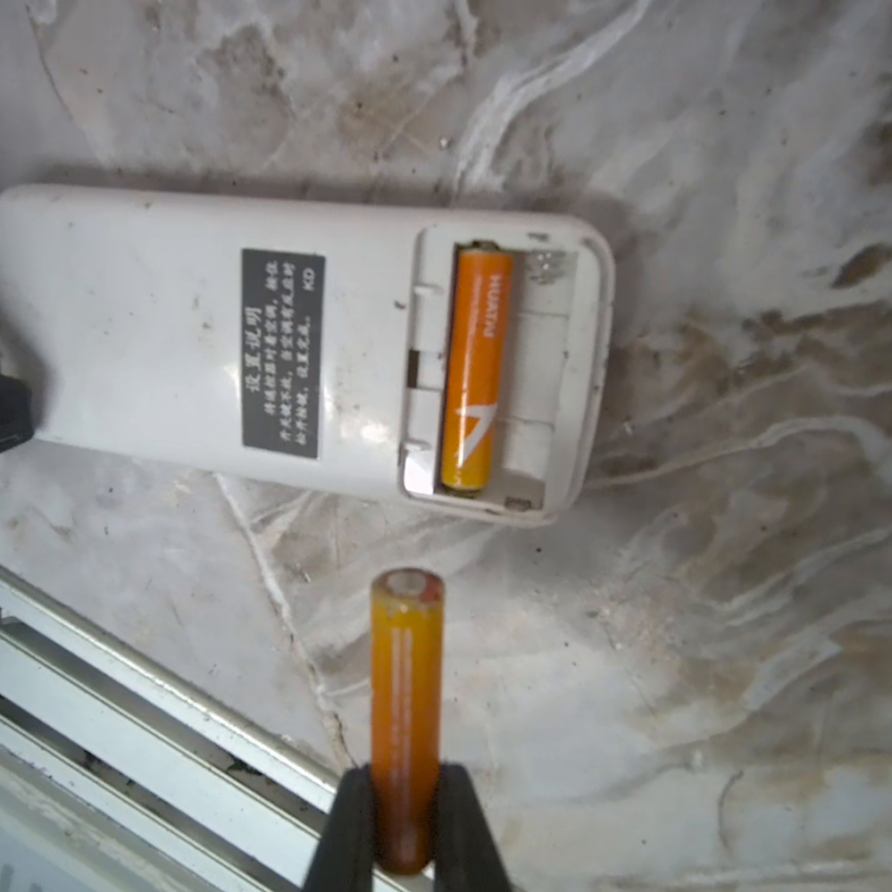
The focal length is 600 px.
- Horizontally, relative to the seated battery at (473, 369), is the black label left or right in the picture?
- left
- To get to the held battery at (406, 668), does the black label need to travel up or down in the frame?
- down
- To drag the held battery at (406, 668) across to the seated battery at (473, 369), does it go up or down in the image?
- up
